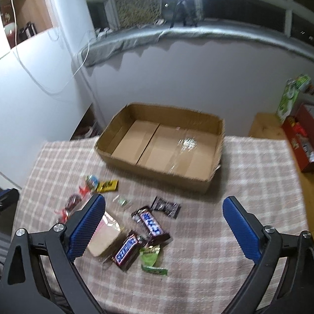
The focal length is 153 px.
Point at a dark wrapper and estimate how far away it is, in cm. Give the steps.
Pixel: (166, 207)
Edges: (152, 201), (178, 212)
Size in the image = √((178 - 152)² + (212 - 201)²) = 28 px
Physical size ≈ 5.4 cm
Depth = focal length · physical size / size in the image = 153 · 5.4 / 28 = 29.5 cm
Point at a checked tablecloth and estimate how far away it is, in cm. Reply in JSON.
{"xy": [248, 170], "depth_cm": 29.8}
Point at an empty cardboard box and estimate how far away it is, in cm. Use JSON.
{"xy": [162, 145], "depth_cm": 36.6}
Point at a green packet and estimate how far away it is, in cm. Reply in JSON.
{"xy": [150, 256], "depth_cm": 21.1}
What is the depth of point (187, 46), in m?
0.524
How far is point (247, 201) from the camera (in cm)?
26.1
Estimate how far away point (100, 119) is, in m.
0.914
